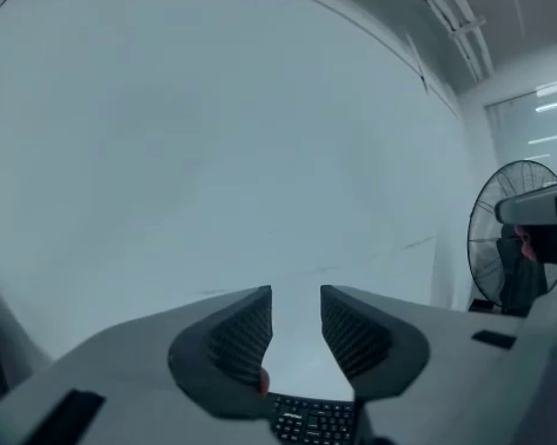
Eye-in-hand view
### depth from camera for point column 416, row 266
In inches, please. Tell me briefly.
The z-distance from the camera to point column 416, row 266 is 24.4 inches.

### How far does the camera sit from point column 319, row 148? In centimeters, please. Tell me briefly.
Point column 319, row 148 is at a depth of 40.2 centimeters.

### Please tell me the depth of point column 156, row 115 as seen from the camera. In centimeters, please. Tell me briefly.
Seen from the camera, point column 156, row 115 lies at a depth of 25.3 centimeters.

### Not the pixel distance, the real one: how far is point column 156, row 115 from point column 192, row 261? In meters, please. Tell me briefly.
The 3D distance between point column 156, row 115 and point column 192, row 261 comes to 0.271 meters.

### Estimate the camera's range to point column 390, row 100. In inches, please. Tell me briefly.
The distance between the lens and point column 390, row 100 is 20.7 inches.

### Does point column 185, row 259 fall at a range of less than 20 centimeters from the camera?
Nope.

